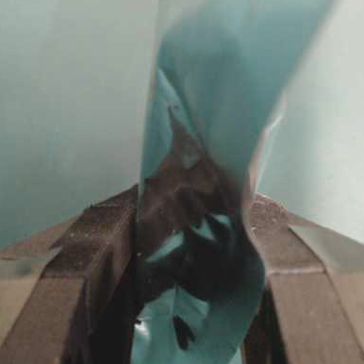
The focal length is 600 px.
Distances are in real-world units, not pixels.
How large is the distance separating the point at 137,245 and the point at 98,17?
83 mm

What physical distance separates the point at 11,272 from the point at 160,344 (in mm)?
60

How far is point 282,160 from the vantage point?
0.176 meters

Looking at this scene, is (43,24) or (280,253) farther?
(43,24)

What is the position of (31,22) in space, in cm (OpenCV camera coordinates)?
(-4.4, -4.7, 17.6)

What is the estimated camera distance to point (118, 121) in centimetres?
16.7

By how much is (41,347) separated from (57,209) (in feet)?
0.281

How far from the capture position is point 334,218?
170 millimetres

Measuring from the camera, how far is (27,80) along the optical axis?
0.168 m

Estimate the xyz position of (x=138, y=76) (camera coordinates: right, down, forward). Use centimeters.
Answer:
(-1.3, -3.0, 17.4)

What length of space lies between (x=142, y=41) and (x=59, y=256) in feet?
0.328

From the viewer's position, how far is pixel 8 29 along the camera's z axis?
174 millimetres

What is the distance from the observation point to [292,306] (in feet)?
0.260

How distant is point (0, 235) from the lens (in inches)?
5.97

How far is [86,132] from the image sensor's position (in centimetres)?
16.4

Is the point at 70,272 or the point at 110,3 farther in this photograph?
the point at 110,3

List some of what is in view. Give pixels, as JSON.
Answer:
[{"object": "twisted foil", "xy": [212, 139]}]

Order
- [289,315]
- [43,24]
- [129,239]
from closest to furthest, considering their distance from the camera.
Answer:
[289,315] < [129,239] < [43,24]
